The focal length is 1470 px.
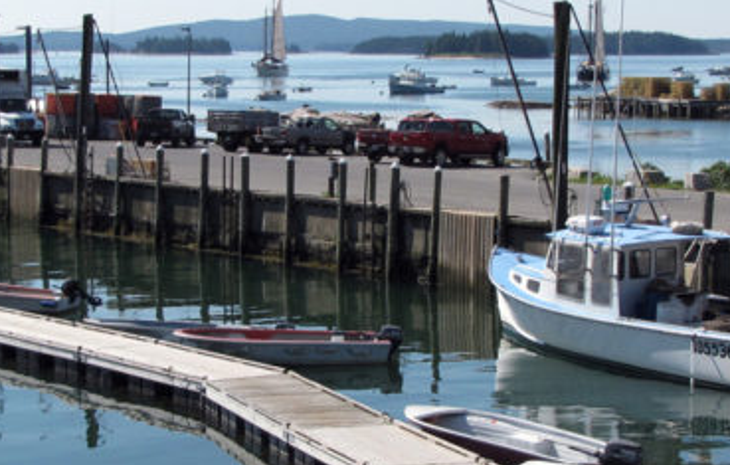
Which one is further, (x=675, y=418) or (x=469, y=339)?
(x=469, y=339)

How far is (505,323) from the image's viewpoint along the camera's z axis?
104ft

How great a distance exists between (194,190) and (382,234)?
8.51m

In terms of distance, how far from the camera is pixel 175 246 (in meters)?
45.9

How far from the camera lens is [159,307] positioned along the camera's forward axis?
37.1m

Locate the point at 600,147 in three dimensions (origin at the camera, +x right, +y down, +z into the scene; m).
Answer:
(11.95, -4.31, 74.90)

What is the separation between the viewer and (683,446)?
77.8ft

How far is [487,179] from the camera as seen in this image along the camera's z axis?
5134 centimetres

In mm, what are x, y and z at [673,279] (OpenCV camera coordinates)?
(5924, 915, 28303)

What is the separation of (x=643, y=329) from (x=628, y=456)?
7.17 m

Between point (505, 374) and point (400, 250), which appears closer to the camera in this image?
point (505, 374)

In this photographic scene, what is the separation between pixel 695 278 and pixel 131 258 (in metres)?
20.9

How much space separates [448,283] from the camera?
37.9 m

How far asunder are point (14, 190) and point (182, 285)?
568 inches

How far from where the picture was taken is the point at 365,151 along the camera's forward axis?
60.7 m

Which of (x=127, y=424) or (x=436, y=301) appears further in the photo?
(x=436, y=301)

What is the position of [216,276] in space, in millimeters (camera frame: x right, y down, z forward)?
(-4218, 1239, 41539)

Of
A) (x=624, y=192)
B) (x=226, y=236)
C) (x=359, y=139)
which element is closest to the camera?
(x=624, y=192)

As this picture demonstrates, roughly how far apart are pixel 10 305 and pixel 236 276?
8.85 m

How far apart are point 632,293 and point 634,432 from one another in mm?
4227

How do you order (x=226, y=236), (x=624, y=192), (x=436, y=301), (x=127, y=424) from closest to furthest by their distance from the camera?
(x=127, y=424)
(x=624, y=192)
(x=436, y=301)
(x=226, y=236)

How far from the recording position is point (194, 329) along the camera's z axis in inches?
1164

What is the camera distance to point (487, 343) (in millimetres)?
32640
